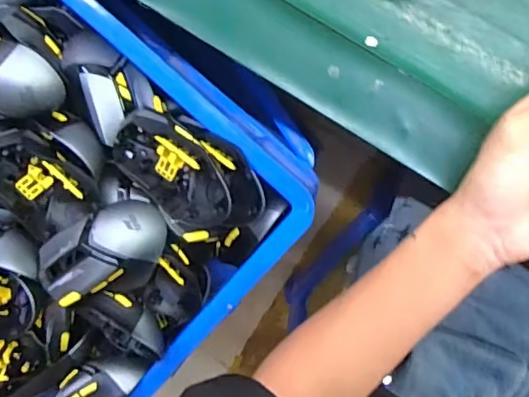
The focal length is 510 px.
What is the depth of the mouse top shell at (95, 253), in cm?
44.9
